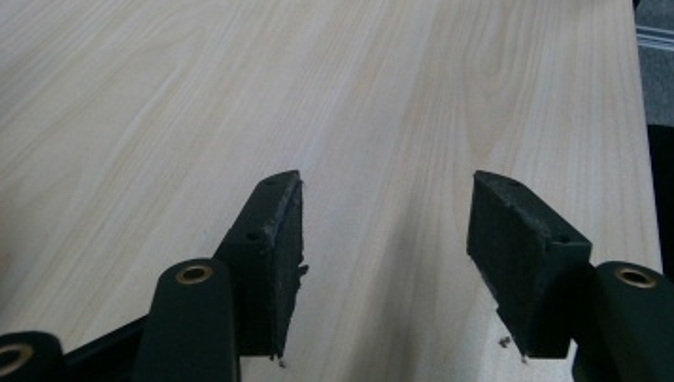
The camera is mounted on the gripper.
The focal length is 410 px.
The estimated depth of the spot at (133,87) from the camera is 21.1 centimetres.
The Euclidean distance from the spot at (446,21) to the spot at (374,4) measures 4.3 centimetres.
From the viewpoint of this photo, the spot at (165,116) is 19.9 centimetres away.
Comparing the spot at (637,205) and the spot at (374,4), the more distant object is the spot at (374,4).
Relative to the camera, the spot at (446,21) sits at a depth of 22.4 centimetres.
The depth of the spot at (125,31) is 23.5 centimetres.
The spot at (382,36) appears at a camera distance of 22.0 centimetres.
